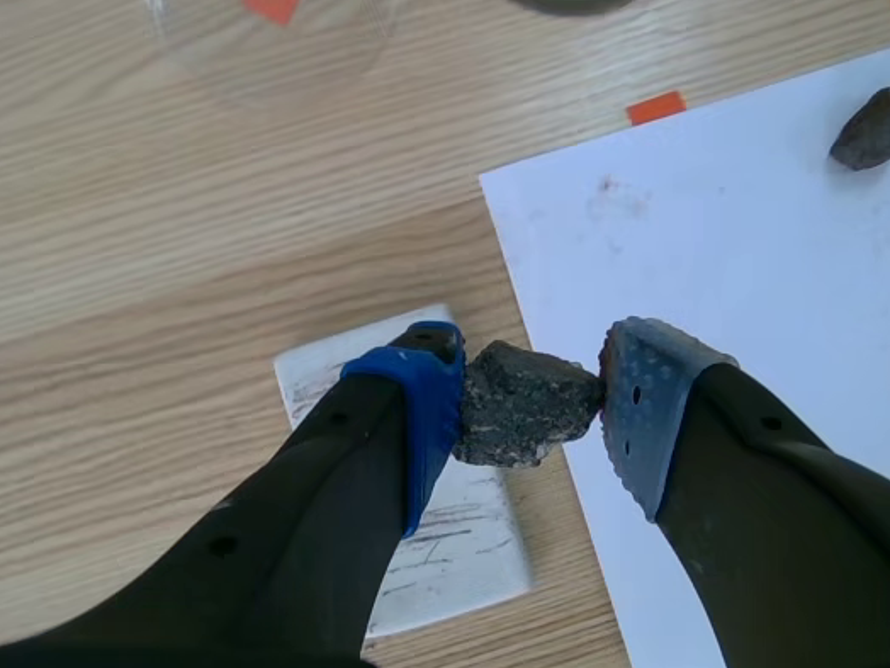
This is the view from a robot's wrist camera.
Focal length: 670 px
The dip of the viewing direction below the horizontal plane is 85 degrees.
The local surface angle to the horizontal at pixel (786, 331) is 0 degrees.
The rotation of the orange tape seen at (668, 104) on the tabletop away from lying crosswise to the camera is 18 degrees.
